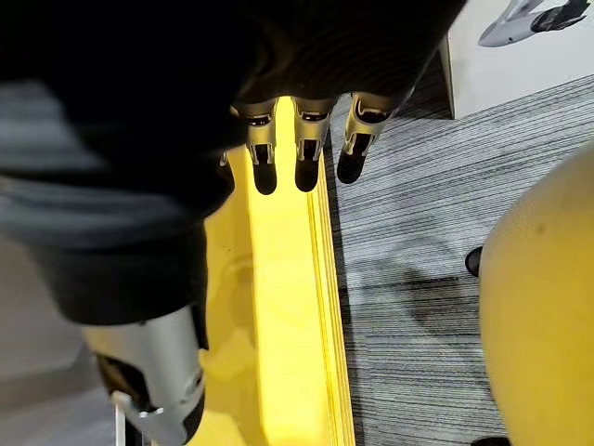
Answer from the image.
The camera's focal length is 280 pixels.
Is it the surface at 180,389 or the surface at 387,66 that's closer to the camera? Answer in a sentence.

It looks like the surface at 387,66 is nearer.

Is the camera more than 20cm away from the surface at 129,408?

no

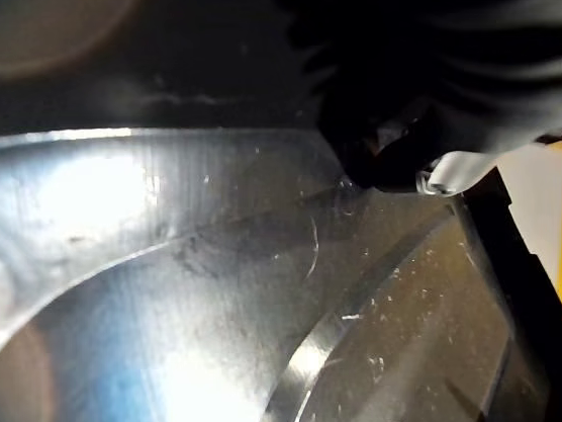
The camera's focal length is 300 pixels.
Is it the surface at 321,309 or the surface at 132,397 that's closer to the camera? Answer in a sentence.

It looks like the surface at 132,397 is nearer.

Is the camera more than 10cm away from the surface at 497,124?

no

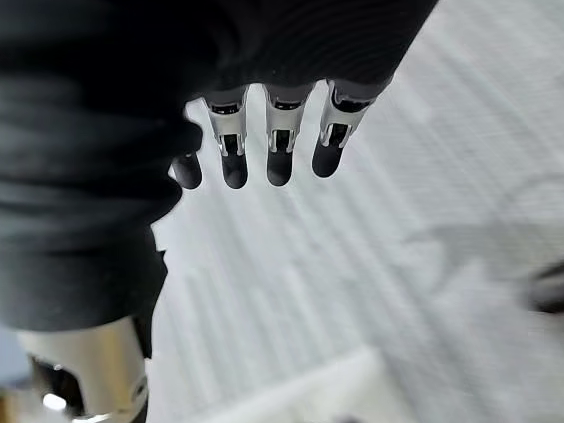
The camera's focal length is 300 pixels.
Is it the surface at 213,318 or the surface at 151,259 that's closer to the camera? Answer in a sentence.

It looks like the surface at 151,259 is nearer.

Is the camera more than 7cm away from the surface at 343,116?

yes

